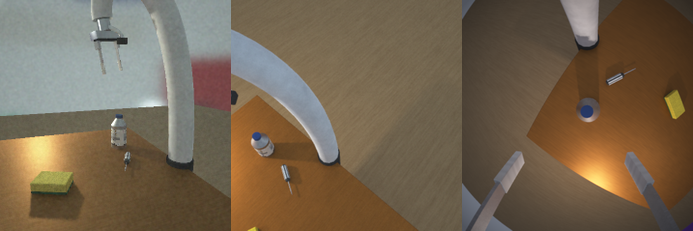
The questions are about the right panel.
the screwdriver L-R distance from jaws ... right 13.6 cm
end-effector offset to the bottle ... right 2.9 cm, up 1.1 cm and forward 17.2 cm
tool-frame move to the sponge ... right 36.4 cm, up 2.5 cm and forward 23.1 cm
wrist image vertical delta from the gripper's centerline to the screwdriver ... up 9.5 cm
